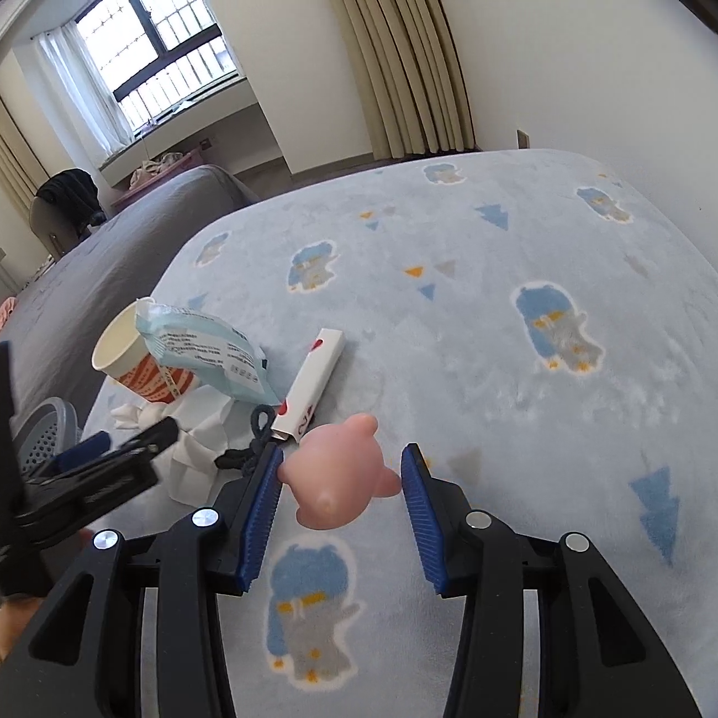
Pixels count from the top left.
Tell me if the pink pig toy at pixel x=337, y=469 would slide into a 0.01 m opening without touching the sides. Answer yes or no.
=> no
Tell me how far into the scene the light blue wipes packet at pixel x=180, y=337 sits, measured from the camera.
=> around 0.194 m
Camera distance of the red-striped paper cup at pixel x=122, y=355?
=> around 0.205 m
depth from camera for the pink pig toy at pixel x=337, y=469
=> around 0.103 m
